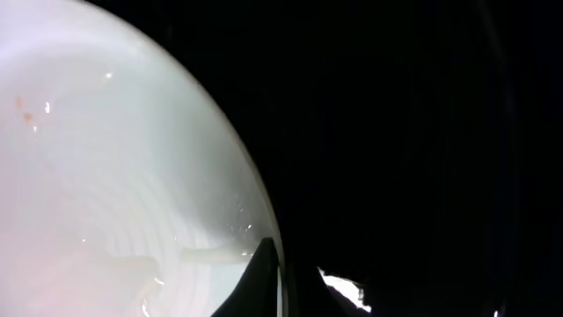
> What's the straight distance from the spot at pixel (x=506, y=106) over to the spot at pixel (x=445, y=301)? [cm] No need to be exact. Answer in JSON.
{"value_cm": 6}
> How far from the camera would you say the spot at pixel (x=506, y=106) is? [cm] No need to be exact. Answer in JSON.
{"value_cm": 8}
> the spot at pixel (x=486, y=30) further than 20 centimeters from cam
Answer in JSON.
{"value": false}
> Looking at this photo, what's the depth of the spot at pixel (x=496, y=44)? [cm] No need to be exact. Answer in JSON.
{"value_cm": 8}
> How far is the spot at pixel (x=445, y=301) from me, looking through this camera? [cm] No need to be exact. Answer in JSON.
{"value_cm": 9}
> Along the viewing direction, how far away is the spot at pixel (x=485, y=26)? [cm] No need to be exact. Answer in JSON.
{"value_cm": 8}
